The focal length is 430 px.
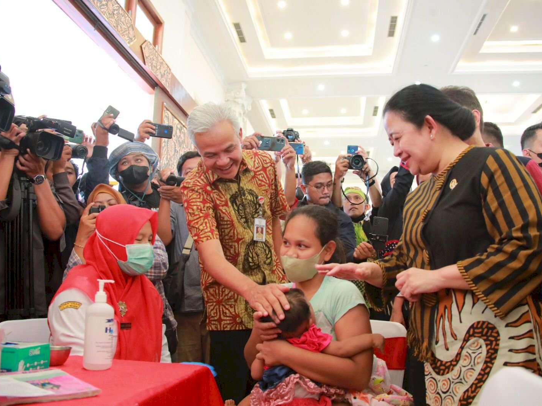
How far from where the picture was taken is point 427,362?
45.0 inches

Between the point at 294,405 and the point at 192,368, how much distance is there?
0.32 m

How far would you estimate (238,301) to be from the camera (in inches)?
69.1

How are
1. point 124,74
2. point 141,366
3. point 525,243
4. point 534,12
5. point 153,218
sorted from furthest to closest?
point 534,12
point 124,74
point 153,218
point 141,366
point 525,243

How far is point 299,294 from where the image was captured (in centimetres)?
136

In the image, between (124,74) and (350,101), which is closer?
(124,74)

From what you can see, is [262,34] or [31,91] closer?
[31,91]

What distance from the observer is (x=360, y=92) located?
27.0 feet

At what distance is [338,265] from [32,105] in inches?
100

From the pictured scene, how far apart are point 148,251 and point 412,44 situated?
6097 mm

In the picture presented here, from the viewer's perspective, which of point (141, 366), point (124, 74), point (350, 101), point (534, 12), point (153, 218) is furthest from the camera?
point (350, 101)

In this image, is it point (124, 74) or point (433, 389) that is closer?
point (433, 389)

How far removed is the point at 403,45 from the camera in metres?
6.67

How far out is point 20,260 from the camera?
79.2 inches

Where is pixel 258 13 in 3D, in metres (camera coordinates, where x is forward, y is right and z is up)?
(6.53, -0.19, 2.89)

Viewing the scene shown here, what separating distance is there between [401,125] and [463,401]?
2.49 ft

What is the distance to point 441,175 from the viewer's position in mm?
1196

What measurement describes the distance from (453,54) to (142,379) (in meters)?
7.25

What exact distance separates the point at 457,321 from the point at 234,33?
6360mm

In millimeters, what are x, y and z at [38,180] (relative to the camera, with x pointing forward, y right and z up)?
(2170, -1158, 113)

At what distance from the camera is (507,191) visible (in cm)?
103

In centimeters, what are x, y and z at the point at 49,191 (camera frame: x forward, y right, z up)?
(220, -112, 6)

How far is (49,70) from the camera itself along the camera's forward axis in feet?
10.3
